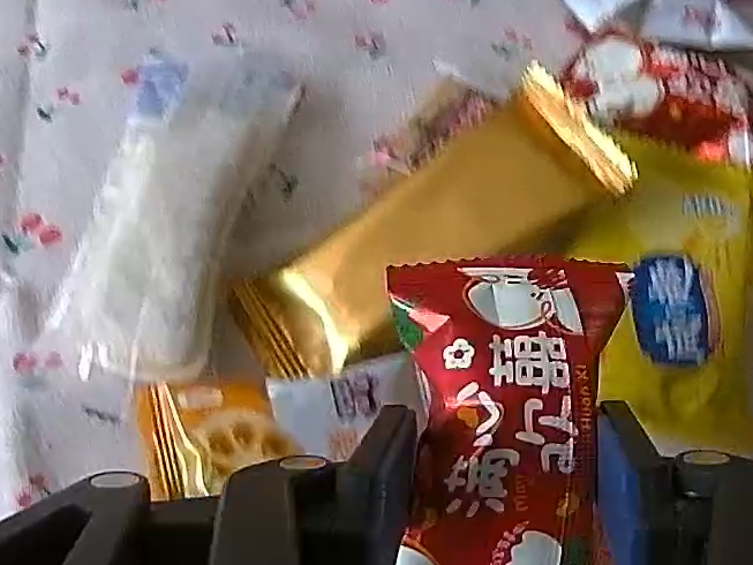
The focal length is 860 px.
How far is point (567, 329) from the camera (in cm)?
15.7
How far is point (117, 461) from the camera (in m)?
0.191
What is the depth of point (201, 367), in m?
0.197
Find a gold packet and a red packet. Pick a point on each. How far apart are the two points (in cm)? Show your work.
Gold packet: pixel (511, 182), depth ≈ 21.8 cm
Red packet: pixel (505, 338), depth ≈ 15.6 cm
Difference across the image ≈ 3.2 cm
Depth difference = 21.8 − 15.6 = 6.2 cm
Straight-line distance = √(difference across the image² + depth difference²) = √(3.2² + 6.2²) = 7.0 cm
